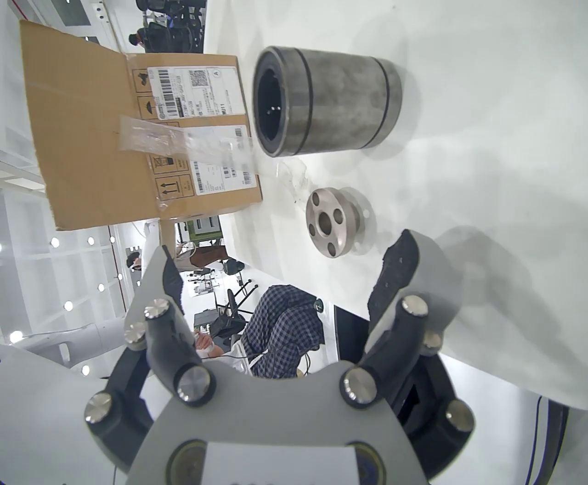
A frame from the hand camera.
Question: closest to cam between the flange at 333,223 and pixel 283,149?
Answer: pixel 283,149

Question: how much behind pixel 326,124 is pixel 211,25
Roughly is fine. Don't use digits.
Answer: thirty-four centimetres

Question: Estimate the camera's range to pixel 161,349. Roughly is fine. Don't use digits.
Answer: seven centimetres

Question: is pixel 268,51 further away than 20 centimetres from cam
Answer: no

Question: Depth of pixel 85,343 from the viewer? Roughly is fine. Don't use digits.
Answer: fifty-seven centimetres

